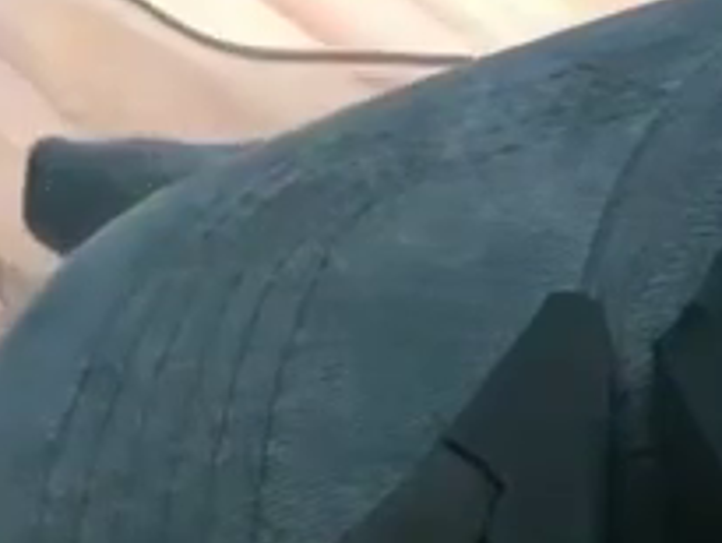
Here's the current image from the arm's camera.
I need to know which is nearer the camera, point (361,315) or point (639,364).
Point (639,364).
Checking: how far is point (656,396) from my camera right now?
Roughly 9 centimeters.
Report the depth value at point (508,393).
Roughly 8 centimeters.
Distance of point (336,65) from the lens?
Roughly 30 centimeters.
